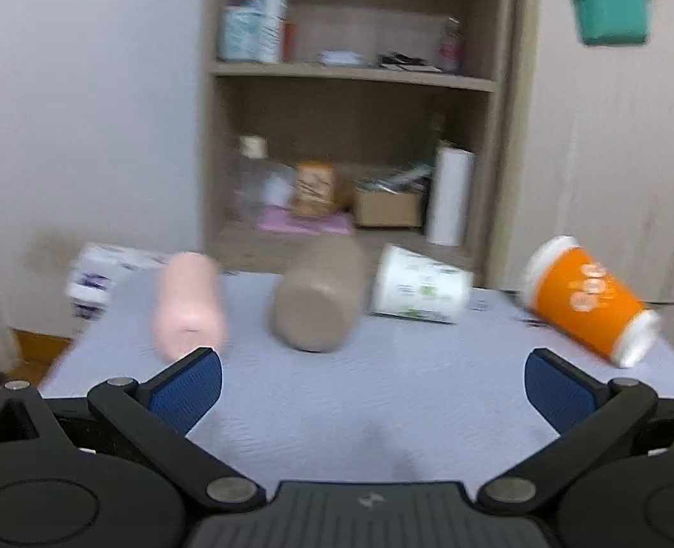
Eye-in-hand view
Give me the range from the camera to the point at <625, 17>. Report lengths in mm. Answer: Maybe 552 millimeters.
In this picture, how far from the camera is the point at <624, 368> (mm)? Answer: Approximately 389 millimeters.
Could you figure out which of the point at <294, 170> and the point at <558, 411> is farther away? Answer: The point at <294, 170>, it's more distant.
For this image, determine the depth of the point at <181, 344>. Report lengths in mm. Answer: Roughly 355 millimeters.
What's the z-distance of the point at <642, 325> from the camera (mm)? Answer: The depth is 365 millimeters.
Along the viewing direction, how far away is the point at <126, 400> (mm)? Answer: About 88 millimeters.
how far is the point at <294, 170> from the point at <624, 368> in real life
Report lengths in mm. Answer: Straight line: 770 millimeters.
